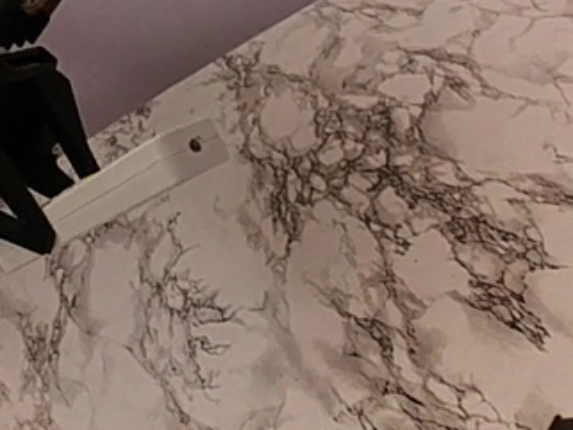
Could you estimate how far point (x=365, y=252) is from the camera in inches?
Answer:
16.8 inches
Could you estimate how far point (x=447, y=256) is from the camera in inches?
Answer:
15.5 inches
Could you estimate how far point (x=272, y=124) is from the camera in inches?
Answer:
23.2 inches
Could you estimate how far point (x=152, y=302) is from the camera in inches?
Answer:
18.8 inches
